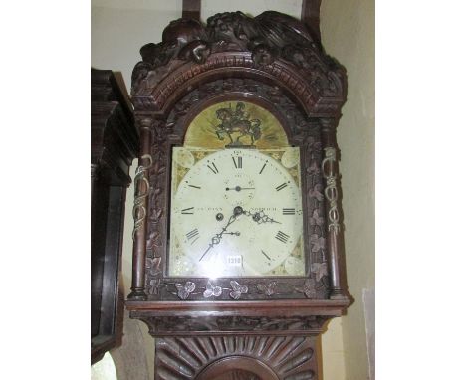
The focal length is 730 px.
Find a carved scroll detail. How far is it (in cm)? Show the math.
Pixel: (331, 187)
Edge pixels: (328, 147), (336, 232)
Span in the image = √((336 - 328)² + (232 - 147)²) = 85 px
True span ≈ 21.2 cm
Distance = focal length · true span / span in the image = 730 · 21.2 / 85 = 182.1 cm
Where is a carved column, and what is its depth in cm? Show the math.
Pixel: (141, 211)
Edge pixels: (137, 298), (147, 117)
Span in the image = √((147 - 137)² + (298 - 117)²) = 181 px
True span ≈ 44.7 cm
Distance = focal length · true span / span in the image = 730 · 44.7 / 181 = 180.3 cm
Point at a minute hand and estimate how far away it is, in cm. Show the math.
Pixel: (218, 236)
Edge pixels: (199, 261), (235, 214)
Span in the image = √((235 - 199)² + (261 - 214)²) = 59 px
True span ≈ 14.7 cm
Distance = focal length · true span / span in the image = 730 · 14.7 / 59 = 181.9 cm
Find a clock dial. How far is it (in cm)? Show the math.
Pixel: (236, 214)
Edge pixels: (171, 218), (301, 211)
Span in the image = √((301 - 171)² + (218 - 211)²) = 130 px
True span ≈ 32.7 cm
Distance = focal length · true span / span in the image = 730 · 32.7 / 130 = 183.6 cm
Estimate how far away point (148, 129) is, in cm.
184.9
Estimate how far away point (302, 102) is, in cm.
186.5
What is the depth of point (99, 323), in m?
1.967
